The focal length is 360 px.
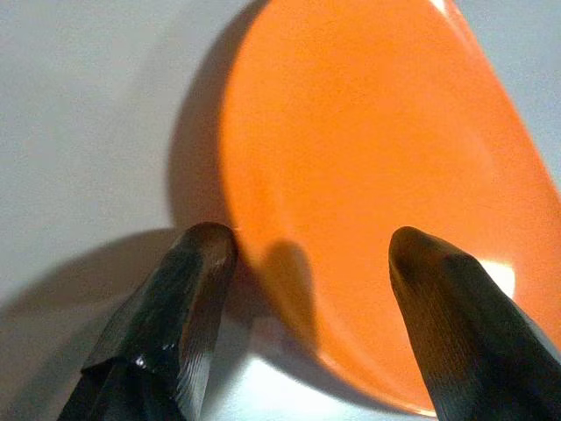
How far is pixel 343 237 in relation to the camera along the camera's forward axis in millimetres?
130

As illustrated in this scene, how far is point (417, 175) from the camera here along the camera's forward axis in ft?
0.563

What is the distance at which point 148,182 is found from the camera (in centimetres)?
10.4

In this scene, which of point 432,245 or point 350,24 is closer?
point 432,245

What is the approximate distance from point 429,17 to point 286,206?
167 mm

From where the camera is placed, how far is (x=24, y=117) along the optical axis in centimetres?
9.4

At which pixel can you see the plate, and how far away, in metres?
(368, 157), 0.153 metres

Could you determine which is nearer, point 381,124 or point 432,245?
point 432,245

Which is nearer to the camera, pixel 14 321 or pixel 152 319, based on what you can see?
pixel 152 319

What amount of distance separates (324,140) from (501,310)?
93mm

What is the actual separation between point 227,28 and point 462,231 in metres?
0.145

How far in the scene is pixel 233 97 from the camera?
0.384ft

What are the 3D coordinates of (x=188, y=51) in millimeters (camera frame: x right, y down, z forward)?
(-33, -54, 122)

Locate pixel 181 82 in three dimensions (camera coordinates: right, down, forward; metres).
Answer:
(-0.034, -0.042, 0.118)

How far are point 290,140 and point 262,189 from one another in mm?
25

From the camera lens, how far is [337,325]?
0.115m

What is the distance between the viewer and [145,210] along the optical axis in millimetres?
102

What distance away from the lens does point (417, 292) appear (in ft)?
0.279
